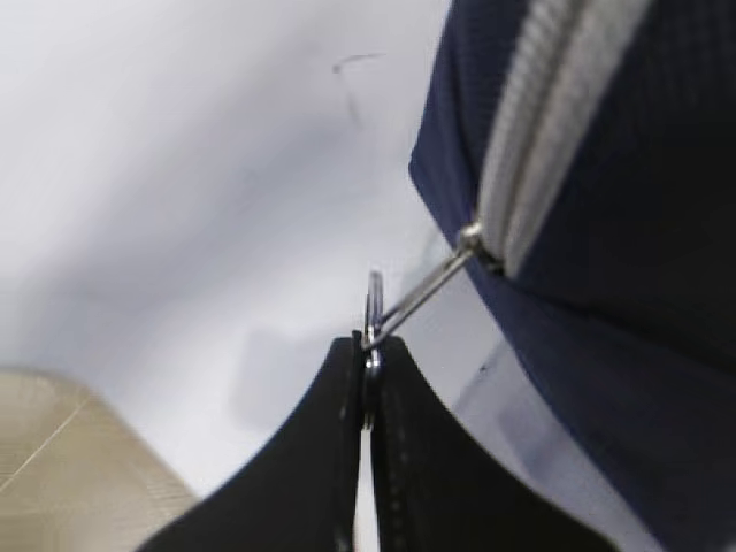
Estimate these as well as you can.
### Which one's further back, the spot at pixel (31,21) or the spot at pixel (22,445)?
spot at pixel (31,21)

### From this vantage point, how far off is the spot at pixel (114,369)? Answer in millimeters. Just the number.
199

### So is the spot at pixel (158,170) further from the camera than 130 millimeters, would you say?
Yes

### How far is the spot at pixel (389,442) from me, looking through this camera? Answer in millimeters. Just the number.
80

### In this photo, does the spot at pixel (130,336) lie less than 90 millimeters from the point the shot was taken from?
No

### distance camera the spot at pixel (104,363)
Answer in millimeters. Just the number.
200

